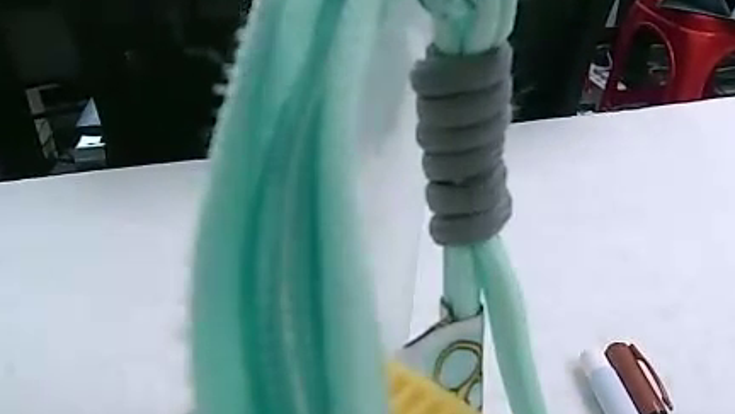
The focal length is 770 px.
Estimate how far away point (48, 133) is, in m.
1.591
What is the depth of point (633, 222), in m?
0.427
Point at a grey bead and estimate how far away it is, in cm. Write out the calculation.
Location: (463, 145)
Opposite edges: (461, 56), (465, 243)
Span in pixels = sqrt((465 - 461)^2 + (243 - 56)^2) = 187 px
Real span: about 3.2 cm
Depth = focal length * real span / span in pixels = 770 * 3.2 / 187 = 13.2 cm
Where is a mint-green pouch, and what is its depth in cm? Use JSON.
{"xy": [291, 317], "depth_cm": 9.3}
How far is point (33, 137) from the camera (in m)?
1.581
